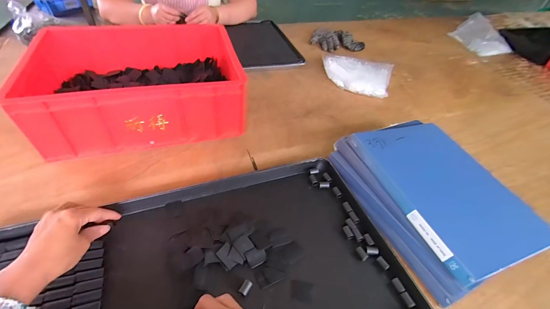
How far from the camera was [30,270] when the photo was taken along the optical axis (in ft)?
0.983

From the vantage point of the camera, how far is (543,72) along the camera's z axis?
39.47 inches

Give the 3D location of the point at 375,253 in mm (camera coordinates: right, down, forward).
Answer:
(163, 161, 435)

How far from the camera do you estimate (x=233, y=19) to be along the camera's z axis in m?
1.021

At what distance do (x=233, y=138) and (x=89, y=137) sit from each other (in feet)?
0.912

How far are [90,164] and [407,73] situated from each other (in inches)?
37.69

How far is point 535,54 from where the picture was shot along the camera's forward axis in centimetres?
106.7

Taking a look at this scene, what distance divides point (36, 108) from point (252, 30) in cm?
78.4

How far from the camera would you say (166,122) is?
0.535 m

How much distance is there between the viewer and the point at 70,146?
1.665 feet

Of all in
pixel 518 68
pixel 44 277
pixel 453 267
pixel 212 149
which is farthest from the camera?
pixel 518 68

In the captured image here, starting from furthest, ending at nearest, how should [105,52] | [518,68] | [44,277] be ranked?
[518,68]
[105,52]
[44,277]

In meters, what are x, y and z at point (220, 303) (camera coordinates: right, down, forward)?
(-0.067, 0.184, 0.332)

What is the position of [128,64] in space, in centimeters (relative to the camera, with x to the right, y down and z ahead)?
(-37.6, -23.2, 68.7)

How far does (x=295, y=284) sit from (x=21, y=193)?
49.5 centimetres

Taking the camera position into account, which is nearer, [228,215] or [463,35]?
[228,215]

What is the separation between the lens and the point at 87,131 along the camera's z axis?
1.630ft

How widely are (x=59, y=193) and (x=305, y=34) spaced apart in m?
0.942

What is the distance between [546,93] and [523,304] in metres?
0.844

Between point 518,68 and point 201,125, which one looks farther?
point 518,68

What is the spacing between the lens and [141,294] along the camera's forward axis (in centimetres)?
36.1

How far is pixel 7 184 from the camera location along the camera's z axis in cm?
47.7

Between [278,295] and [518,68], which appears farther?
[518,68]
